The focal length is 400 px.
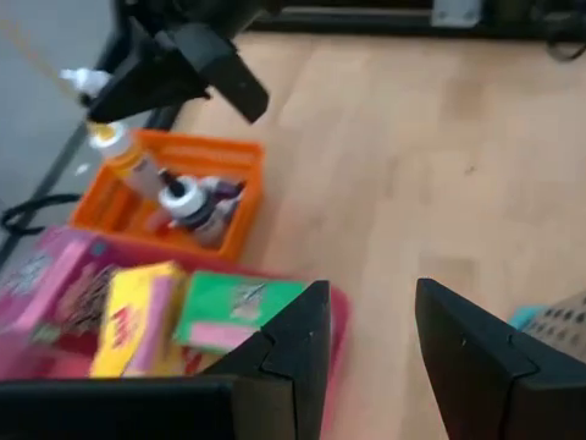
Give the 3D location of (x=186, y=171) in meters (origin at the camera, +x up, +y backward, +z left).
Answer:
(0.049, -0.414, 0.107)

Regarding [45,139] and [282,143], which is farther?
[45,139]

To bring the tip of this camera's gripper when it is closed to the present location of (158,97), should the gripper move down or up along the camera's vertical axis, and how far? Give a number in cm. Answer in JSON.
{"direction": "up", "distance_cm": 10.1}

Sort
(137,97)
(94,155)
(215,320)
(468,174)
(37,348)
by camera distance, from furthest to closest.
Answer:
(94,155) > (468,174) > (137,97) > (37,348) > (215,320)

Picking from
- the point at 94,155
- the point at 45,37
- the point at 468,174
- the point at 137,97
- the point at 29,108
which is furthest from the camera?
the point at 45,37

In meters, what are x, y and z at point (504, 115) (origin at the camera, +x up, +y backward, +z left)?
(0.108, -0.386, -0.218)

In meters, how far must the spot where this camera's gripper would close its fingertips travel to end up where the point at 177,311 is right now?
0.157

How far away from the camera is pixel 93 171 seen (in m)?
1.639

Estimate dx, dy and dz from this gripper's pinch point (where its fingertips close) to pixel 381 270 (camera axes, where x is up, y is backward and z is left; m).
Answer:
(-0.024, -0.230, -0.056)

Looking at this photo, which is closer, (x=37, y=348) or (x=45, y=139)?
(x=37, y=348)

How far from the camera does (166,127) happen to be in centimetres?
46.6

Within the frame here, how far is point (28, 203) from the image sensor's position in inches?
50.35

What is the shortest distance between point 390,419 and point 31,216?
1.552 metres

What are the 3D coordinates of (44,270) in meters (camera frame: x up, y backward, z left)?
(-0.031, -0.254, 0.150)

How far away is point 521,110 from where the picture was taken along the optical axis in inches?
15.13

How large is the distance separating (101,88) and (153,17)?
5.8 centimetres

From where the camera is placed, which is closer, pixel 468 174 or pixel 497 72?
pixel 468 174

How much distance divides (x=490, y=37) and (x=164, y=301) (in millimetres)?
445

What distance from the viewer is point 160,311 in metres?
0.223

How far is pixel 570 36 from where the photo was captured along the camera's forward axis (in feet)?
1.323

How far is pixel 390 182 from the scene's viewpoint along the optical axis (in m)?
0.378

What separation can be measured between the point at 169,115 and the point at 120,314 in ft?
0.983

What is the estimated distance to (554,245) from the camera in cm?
31.4

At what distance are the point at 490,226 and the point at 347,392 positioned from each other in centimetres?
18.7

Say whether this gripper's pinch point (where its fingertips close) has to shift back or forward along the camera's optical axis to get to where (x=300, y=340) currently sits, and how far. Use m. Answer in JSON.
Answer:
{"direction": "back", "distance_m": 0.037}

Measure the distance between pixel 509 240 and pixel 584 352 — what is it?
171 millimetres

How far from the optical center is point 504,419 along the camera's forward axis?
0.058 m
